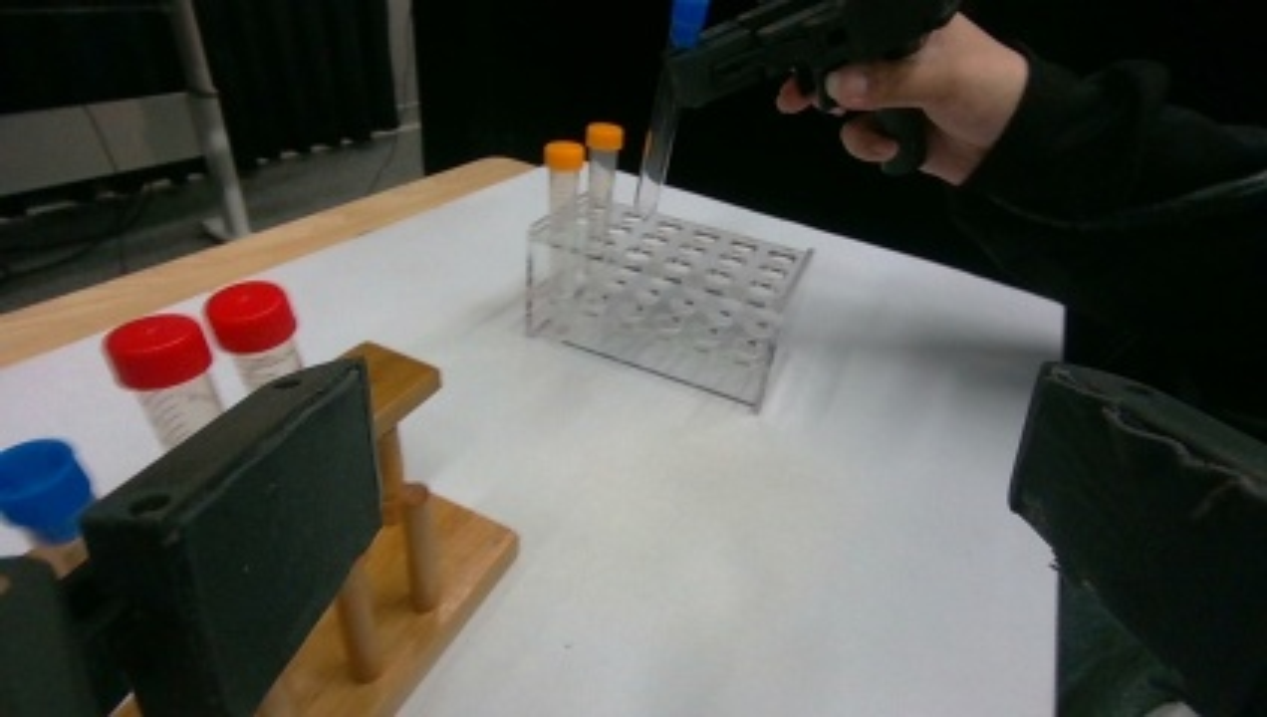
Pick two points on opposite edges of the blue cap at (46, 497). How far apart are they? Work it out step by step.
Physical size ≈ 2.1 cm
Opposite edges: (46, 440), (46, 542)
Size in pixels = 542 - 440 = 102 px
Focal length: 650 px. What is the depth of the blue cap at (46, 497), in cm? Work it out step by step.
Depth = focal length · physical size / size in pixels = 650 · 2.1 / 102 = 13.4 cm
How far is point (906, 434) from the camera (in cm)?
36.8
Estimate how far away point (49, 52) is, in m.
1.571
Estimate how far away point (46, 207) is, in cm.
178.3
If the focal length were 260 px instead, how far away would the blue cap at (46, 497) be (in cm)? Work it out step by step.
Depth = focal length · physical size / size in pixels = 260 · 2.1 / 102 = 5.4 cm
